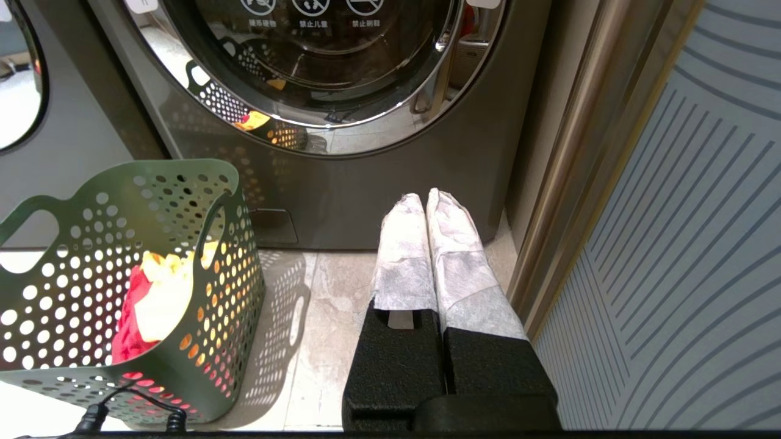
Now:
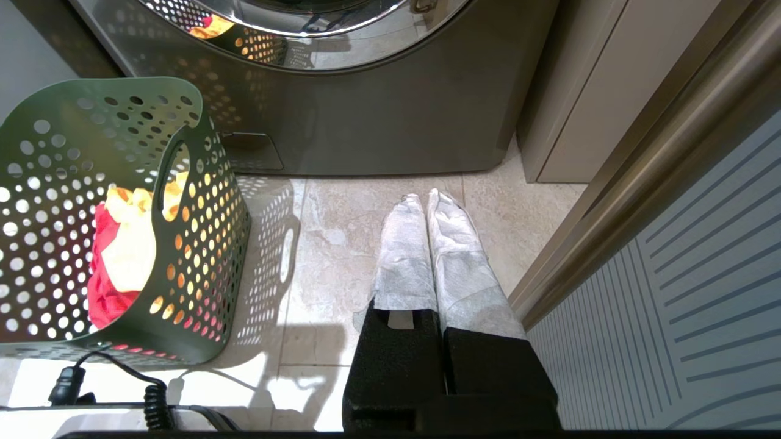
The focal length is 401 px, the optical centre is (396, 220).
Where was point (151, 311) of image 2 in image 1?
[180, 346]
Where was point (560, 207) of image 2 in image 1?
hidden
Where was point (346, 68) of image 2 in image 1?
[356, 154]
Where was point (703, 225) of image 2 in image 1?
[622, 235]
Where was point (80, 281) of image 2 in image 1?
[107, 337]
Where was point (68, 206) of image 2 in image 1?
[109, 267]
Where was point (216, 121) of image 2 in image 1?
[244, 197]
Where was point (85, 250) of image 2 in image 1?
[116, 308]
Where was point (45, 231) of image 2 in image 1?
[88, 287]
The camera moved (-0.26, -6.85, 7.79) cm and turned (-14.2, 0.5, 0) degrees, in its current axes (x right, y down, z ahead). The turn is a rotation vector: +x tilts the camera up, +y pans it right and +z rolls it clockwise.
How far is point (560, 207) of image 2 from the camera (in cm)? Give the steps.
Same point in image 1: hidden, so can't triangulate
Depth by eye ≈ 80.2 cm
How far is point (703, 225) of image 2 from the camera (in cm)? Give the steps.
Same point in image 1: (622, 235)
Lens distortion: small
With the camera's turn undone = (622, 235) rotated by (14.2, -0.5, 0) degrees = (622, 135)
Disparity in y = 135 - 225 = -90 px
Pixels from centre = 135 - 220 = -85 px
Depth = (focal length × move down - pixels from centre × move ahead) / disparity = (401 × (-6.85) - (-85) × 7.79) / (-90) = (-2746.85 - (-662.15)) / (-90) = -2084.7 / (-90) = 23.2 cm
